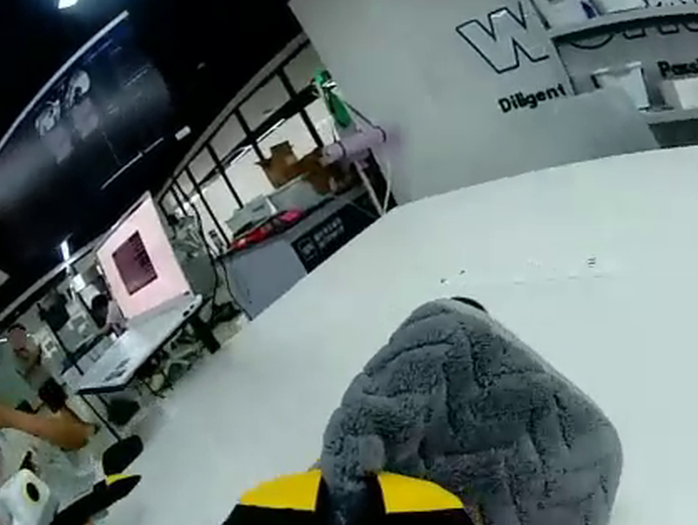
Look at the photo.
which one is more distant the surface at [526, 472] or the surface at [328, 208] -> The surface at [328, 208]
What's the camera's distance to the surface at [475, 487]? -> 8.6 centimetres
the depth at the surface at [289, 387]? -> 41.7 centimetres
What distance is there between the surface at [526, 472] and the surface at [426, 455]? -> 3.2 centimetres
